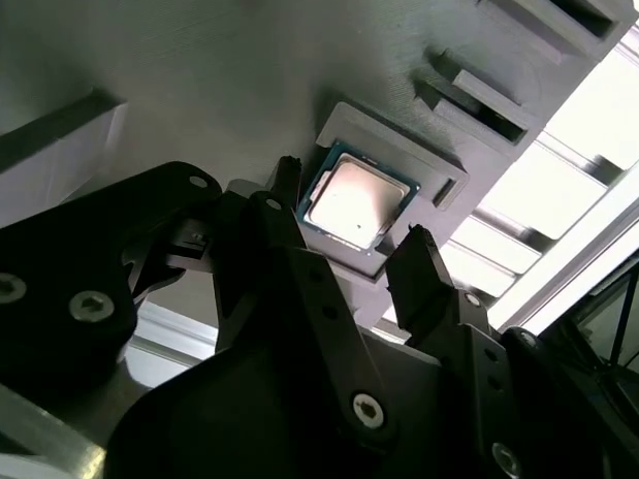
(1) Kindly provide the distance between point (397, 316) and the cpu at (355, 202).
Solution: about 4.7 cm
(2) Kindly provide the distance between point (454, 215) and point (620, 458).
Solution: about 10.8 cm
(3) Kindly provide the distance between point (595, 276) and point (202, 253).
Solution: about 19.0 cm
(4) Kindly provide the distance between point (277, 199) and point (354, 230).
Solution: about 5.5 cm
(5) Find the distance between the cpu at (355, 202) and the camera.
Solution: about 15.8 cm
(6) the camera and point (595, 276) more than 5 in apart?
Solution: yes
